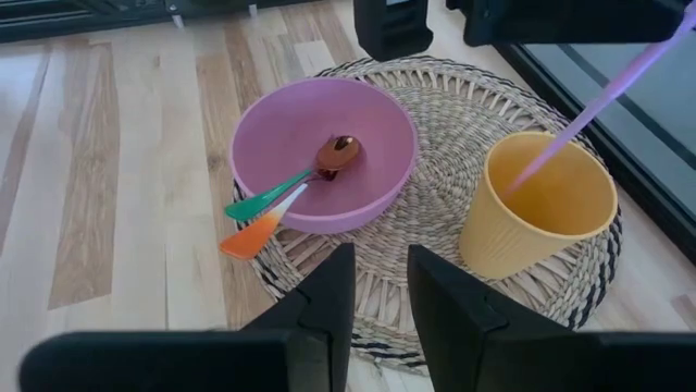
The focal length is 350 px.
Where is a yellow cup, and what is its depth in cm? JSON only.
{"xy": [559, 210], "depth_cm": 25.4}
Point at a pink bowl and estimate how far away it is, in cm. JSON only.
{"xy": [318, 109], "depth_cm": 33.7}
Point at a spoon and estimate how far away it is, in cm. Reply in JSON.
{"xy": [337, 152], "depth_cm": 33.5}
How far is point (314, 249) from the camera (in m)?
0.305
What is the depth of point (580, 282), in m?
0.294
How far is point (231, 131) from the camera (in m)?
0.394
